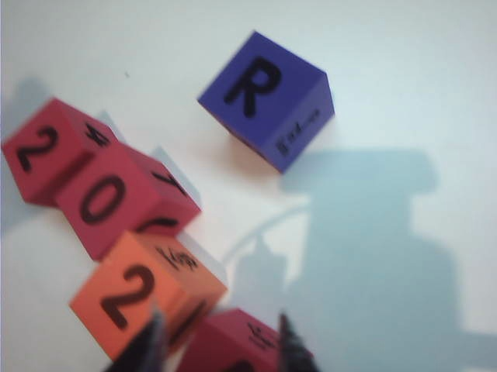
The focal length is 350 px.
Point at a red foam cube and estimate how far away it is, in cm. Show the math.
Position in the image: (60, 139)
Edges: (18, 185), (87, 115)
Span in pixels = sqrt((87 - 18)^2 + (185 - 115)^2) = 98 px
Real span ≈ 6.3 cm
Depth = focal length * real span / span in pixels = 350 * 6.3 / 98 = 22.5 cm
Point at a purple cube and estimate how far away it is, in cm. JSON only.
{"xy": [269, 97], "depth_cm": 17.9}
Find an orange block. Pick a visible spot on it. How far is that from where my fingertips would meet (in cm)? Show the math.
Where the fingertips would meet: pixel (220, 322), depth ≈ 9.6 cm
Orange block: pixel (149, 271), depth ≈ 17.6 cm
Forward = object depth - fingertip depth = 17.6 - 9.6 = 8.0 cm
Right of the fingertips ≈ -4.3 cm
Down from the fingertips ≈ 0.6 cm
Straight-line distance = sqrt(forward^2 + right^2 + down^2) = sqrt(8.0^2 + (-4.3)^2 + 0.6^2) = 9.1 cm
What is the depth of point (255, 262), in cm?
21.3
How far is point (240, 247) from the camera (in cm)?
21.8
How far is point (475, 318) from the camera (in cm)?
17.3
